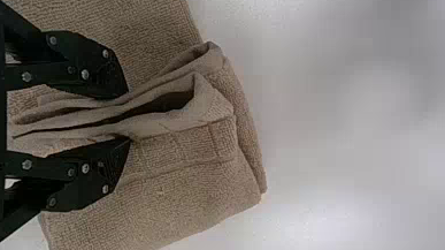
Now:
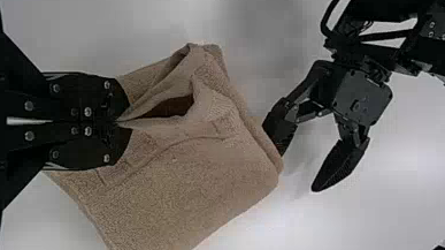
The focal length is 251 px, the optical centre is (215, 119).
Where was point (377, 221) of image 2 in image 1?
[434, 234]
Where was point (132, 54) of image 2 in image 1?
out of view
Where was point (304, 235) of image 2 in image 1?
[321, 231]
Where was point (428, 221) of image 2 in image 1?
out of view
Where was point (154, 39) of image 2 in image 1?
out of view
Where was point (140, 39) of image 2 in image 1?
out of view
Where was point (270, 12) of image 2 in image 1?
out of view
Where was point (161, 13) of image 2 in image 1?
out of view
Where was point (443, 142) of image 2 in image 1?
out of view
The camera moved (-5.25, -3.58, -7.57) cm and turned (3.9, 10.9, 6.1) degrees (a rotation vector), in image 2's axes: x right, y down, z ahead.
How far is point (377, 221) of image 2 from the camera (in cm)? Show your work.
Same point in image 1: (434, 234)
Lens distortion: small
With the camera's turn undone = (434, 234) rotated by (-3.9, -10.9, -6.1) degrees = (376, 219)
Parallax in y = 219 - 221 = -2 px, too small to triangulate
Depth ≈ 44.4 cm
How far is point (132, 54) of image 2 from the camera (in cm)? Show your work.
Same point in image 1: out of view, so can't triangulate
Depth ≈ 26.3 cm
